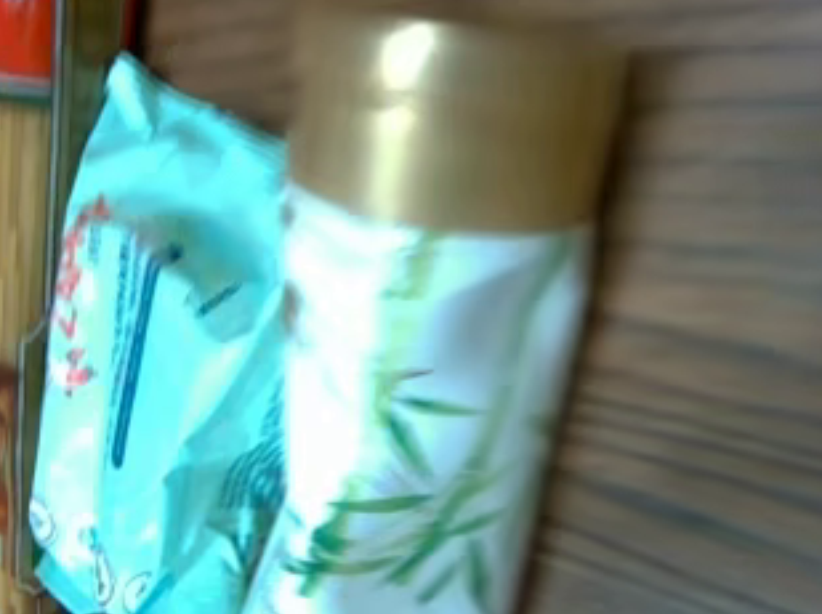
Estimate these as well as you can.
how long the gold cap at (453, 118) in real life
Around 4.5 centimetres.
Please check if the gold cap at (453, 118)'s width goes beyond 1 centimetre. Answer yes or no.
Yes.
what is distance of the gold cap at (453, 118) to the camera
Around 11.2 centimetres.
